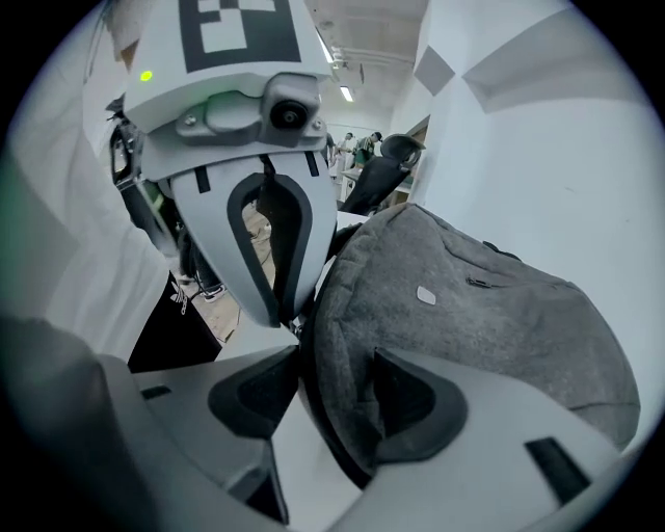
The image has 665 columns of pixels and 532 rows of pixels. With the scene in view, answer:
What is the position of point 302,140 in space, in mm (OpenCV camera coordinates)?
(-19, -76, 77)

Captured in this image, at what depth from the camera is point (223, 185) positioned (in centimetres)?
6.5

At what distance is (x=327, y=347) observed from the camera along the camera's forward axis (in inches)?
3.82

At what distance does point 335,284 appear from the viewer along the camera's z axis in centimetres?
10.5

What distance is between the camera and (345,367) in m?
0.098

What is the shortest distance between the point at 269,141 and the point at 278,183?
2.4 centimetres

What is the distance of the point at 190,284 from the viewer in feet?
3.222

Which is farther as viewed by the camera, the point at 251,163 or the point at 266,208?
the point at 266,208

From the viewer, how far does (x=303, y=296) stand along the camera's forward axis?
10.3 cm

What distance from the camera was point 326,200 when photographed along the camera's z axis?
101mm

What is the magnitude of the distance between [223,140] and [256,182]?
0.027 meters

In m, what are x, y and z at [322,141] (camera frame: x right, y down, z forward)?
(-0.008, -0.081, 0.084)

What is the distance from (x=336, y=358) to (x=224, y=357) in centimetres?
9.7

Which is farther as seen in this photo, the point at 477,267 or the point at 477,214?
the point at 477,214

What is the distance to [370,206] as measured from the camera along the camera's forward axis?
1.012 metres

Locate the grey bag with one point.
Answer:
(488, 313)

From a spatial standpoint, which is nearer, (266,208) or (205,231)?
(205,231)

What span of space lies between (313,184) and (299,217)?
24mm
